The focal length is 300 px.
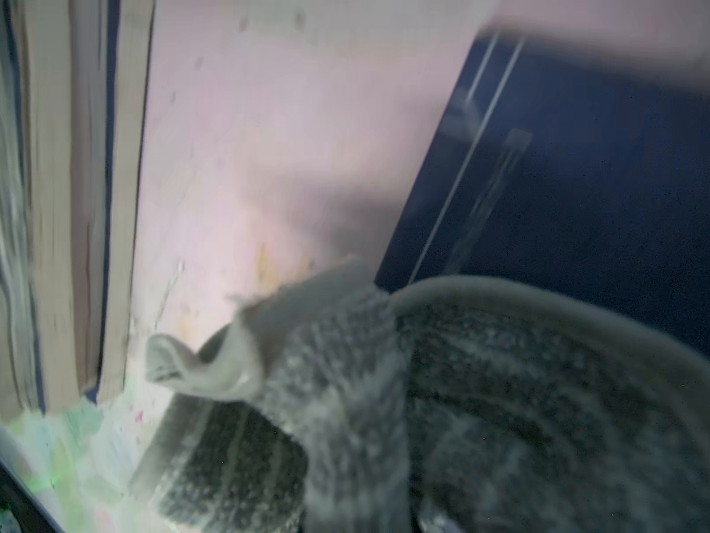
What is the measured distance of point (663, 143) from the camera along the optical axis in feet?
0.213

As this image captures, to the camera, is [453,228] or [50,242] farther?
[50,242]

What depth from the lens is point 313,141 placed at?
3.71 inches

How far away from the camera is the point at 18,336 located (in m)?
0.107

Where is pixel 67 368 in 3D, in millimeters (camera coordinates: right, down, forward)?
(-123, 41, 122)

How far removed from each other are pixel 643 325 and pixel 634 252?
0.050 feet

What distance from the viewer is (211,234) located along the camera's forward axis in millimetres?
116

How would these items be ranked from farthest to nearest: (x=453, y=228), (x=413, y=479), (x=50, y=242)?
(x=50, y=242) → (x=453, y=228) → (x=413, y=479)

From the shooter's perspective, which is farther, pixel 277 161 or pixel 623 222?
pixel 277 161

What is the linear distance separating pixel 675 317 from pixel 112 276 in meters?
0.188

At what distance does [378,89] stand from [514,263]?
0.057 meters

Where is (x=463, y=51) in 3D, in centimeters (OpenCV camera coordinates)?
(2.7, -5.0, 7.6)

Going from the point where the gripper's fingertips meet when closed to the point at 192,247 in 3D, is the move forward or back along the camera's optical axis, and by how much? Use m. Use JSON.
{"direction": "forward", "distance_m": 0.027}

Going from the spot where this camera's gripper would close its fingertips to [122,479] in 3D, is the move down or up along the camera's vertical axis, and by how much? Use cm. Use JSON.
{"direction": "down", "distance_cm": 6.9}

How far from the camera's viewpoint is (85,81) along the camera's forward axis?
9.7cm

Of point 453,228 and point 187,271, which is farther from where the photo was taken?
point 187,271

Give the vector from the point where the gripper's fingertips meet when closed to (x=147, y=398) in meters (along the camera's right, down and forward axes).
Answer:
(-0.110, 0.012, 0.057)

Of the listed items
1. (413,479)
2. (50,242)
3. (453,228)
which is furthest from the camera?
(50,242)

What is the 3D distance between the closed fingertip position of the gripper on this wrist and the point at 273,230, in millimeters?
72

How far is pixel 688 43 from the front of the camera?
6.2 cm

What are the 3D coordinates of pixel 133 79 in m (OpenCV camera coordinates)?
(-0.082, -0.065, 0.109)

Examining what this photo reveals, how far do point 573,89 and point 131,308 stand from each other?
184 millimetres

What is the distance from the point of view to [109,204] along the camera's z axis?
11.7 centimetres

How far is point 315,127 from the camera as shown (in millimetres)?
93

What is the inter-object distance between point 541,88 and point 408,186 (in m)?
0.036

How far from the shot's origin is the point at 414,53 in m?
0.080

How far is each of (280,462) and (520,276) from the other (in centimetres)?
7.0
